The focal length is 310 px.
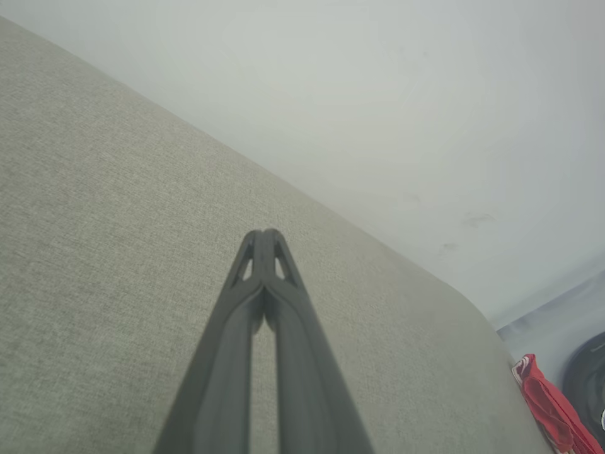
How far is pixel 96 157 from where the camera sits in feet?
0.789

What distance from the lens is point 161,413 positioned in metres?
0.160

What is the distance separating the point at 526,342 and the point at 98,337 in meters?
1.390

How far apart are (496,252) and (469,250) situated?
8.8 centimetres

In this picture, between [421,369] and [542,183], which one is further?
[542,183]

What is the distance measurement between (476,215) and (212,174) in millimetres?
745

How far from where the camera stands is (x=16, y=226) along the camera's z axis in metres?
0.165

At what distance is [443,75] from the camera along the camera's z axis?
608 mm

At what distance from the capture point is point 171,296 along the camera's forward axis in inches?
8.05

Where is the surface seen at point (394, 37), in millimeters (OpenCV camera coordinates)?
(166, -343, 555)

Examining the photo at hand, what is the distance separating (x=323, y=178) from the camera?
2.372 ft

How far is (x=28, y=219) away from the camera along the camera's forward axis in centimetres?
17.2

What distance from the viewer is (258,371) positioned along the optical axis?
212mm

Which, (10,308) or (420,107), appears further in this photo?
(420,107)

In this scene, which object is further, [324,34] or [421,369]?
[324,34]

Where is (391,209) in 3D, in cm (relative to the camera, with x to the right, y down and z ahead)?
(22.3, -4.5, 79.8)

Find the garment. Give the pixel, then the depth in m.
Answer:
[551, 410], 0.469 m

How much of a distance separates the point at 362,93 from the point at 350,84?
33 mm
